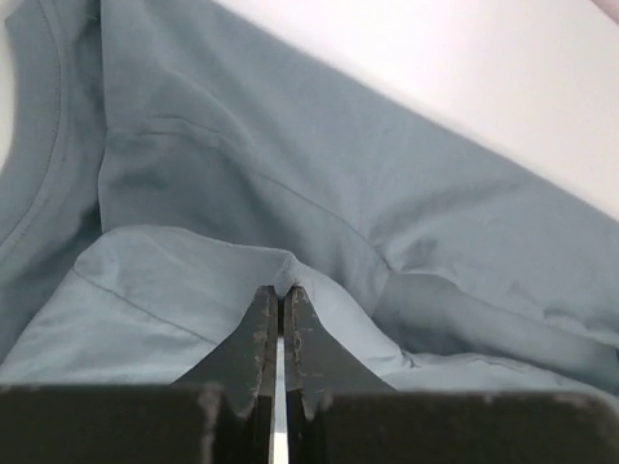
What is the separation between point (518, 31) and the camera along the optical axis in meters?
0.412

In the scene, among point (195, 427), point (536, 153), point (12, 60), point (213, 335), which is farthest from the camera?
point (536, 153)

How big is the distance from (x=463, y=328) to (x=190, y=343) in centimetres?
24.7

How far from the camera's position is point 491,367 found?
1.513 ft

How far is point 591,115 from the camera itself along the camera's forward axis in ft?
1.541

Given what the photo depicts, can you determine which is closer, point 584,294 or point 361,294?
point 361,294

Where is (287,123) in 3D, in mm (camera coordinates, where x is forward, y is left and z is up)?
(331, 15, 71)

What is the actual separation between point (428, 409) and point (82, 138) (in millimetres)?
289

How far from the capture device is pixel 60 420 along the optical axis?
32mm

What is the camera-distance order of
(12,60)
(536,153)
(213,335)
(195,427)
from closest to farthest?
(195,427) < (12,60) < (213,335) < (536,153)

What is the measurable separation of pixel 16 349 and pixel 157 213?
0.367ft

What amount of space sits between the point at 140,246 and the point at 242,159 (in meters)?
0.083

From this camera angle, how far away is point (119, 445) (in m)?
0.031

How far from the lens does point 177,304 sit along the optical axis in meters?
0.304

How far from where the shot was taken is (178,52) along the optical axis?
0.290m

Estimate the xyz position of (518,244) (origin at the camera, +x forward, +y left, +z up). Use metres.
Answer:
(0.451, -0.184, -0.011)

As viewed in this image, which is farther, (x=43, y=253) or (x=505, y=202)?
(x=505, y=202)

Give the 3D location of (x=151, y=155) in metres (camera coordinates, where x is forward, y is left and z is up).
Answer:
(0.294, 0.093, 0.045)

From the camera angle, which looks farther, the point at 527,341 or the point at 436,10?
the point at 527,341

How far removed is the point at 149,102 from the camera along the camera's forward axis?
28.5 cm

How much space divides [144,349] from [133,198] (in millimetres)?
92

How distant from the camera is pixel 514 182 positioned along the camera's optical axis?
435 millimetres

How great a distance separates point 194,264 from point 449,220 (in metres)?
0.211
